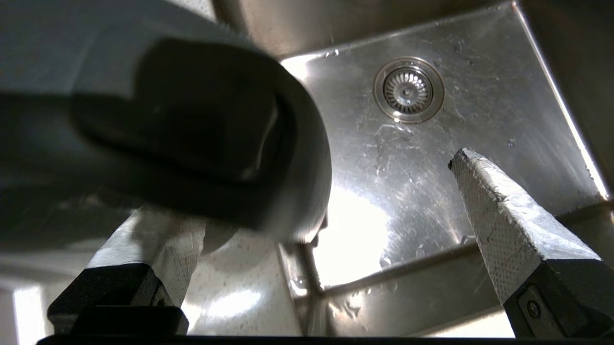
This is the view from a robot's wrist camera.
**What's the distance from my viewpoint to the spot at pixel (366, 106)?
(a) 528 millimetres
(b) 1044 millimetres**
(a)

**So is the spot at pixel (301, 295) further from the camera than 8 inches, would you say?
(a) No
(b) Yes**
(b)

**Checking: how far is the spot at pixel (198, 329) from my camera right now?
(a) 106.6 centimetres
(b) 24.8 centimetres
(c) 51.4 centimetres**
(b)

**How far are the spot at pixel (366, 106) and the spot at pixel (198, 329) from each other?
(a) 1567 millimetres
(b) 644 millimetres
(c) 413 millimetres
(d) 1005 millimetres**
(c)

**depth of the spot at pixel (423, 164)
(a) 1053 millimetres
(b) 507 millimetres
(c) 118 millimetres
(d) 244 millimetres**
(b)

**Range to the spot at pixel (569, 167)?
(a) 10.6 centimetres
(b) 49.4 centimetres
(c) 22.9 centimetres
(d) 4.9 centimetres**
(b)

